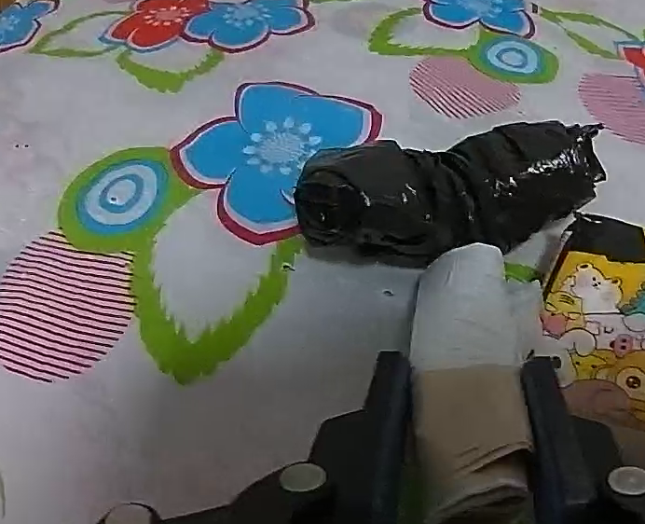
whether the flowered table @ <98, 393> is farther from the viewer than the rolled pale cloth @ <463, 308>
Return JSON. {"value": true}
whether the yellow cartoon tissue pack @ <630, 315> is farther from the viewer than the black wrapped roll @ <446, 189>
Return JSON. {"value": false}
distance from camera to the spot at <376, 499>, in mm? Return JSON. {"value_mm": 80}
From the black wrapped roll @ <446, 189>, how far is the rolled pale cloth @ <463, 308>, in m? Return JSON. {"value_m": 0.049}
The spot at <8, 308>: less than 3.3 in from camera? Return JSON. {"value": false}
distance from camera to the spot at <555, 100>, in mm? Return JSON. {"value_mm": 248}
